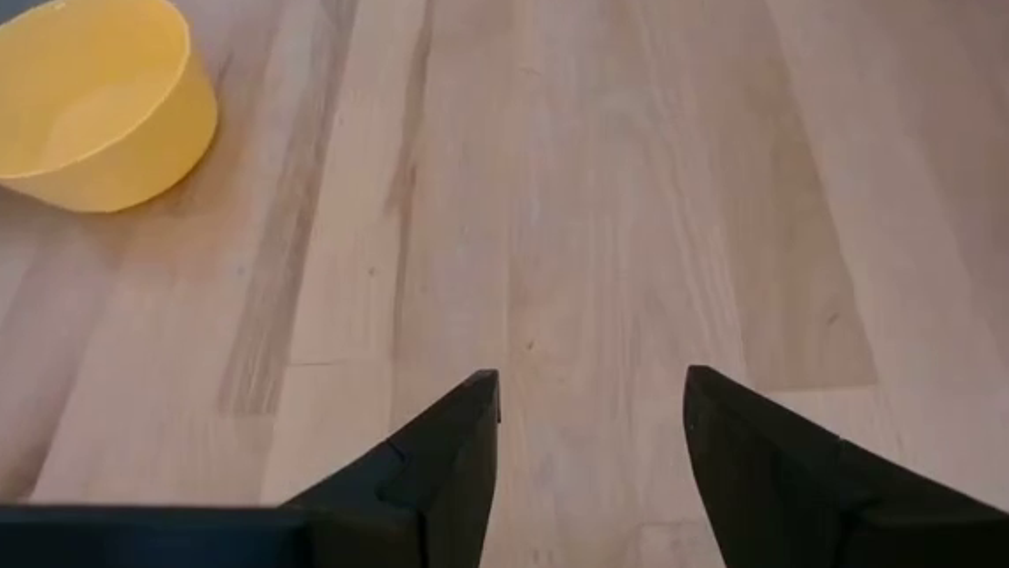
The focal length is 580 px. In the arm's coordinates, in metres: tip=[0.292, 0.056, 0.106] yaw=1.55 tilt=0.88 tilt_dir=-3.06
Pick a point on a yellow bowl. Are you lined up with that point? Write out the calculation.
Yellow bowl: pixel (92, 113)
Going straight down, the gripper lands at: (599, 496)
Error right in the image ≈ -0.262 m
Error up in the image ≈ 0.200 m
Image right, in the arm's axes = (cos(yaw), sin(yaw)) = (cos(1.55), sin(1.55)) = (0.021, 1.000)
Image up, in the arm's axes = (-sin(yaw), cos(yaw)) = (-1.000, 0.021)
Move = error right × image right + error up × image up = -0.262 × (0.021, 1.000) + 0.200 × (-1.000, 0.021) = (-0.206, -0.258) m
Goal = tip + move = (0.292, 0.056) + (-0.206, -0.258) = (0.086, -0.202) m
Length of the move = √((-0.206)² + (-0.258)²) = 0.330 m
Lined up (within 0.02 m)? 0.330 ≥ 0.02, so no
